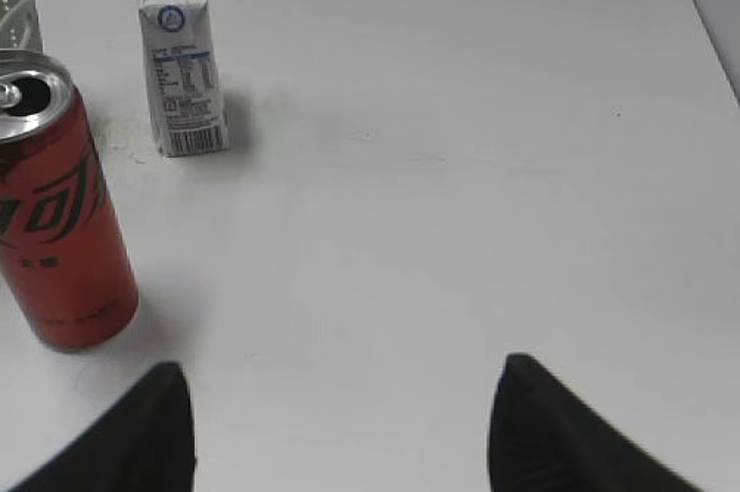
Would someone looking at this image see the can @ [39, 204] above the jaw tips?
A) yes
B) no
A
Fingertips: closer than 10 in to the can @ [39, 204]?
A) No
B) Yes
B
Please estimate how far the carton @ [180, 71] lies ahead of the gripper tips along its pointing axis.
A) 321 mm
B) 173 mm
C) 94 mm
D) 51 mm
A
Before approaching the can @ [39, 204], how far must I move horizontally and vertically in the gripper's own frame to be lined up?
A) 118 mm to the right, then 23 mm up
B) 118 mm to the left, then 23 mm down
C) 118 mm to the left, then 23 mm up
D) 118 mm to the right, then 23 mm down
B
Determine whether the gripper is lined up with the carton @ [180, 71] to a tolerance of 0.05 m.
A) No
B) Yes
A
